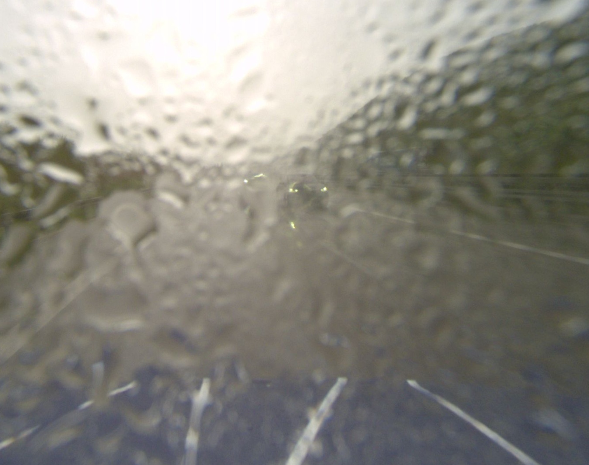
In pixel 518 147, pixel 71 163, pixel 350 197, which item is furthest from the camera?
pixel 518 147

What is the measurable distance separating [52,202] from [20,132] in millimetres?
11283

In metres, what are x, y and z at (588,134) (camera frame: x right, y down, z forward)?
(27.28, -9.96, 44.89)

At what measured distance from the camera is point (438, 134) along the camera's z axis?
7977 cm

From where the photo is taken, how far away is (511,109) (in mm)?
78066

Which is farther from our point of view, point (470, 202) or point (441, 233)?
point (470, 202)

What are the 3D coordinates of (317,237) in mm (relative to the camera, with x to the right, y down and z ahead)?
(400, 87, 10496)

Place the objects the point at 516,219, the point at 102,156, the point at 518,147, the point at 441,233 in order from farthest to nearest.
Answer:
1. the point at 518,147
2. the point at 102,156
3. the point at 516,219
4. the point at 441,233

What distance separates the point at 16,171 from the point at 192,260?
19.3 meters

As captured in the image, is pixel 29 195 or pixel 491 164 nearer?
pixel 29 195

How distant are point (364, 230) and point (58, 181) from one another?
21284 millimetres

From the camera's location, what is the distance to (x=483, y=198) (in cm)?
1819

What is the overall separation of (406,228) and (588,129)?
44314mm

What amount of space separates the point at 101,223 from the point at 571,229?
15.1 m

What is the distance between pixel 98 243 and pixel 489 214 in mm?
14928

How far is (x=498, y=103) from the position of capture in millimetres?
88149

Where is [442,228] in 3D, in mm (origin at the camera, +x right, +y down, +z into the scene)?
(3720, -202, 11969)

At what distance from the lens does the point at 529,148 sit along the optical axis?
52.5 m

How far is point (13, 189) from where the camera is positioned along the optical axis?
56.8ft

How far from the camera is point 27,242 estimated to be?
9.46 metres

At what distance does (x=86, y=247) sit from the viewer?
9032mm

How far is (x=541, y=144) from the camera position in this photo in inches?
2014

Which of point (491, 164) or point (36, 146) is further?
point (491, 164)
